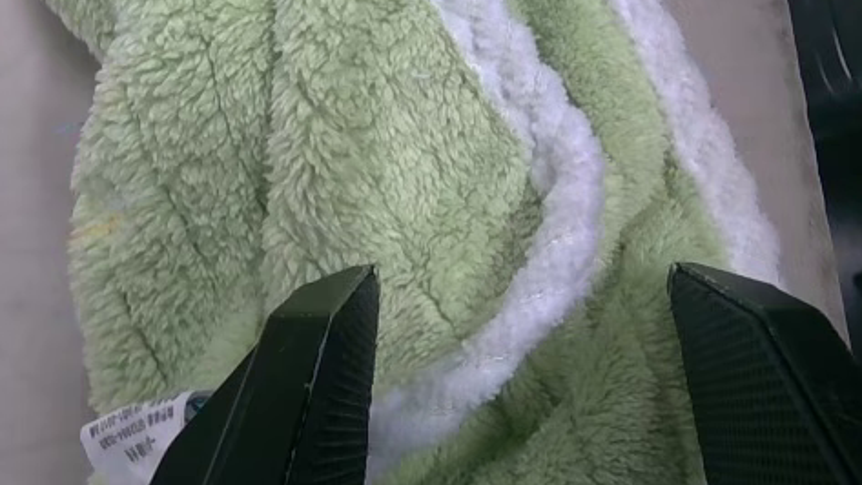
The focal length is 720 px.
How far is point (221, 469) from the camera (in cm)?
6.3
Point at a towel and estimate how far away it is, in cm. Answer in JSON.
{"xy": [369, 10], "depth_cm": 10.6}
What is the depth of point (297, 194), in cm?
10.6
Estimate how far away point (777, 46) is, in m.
0.13
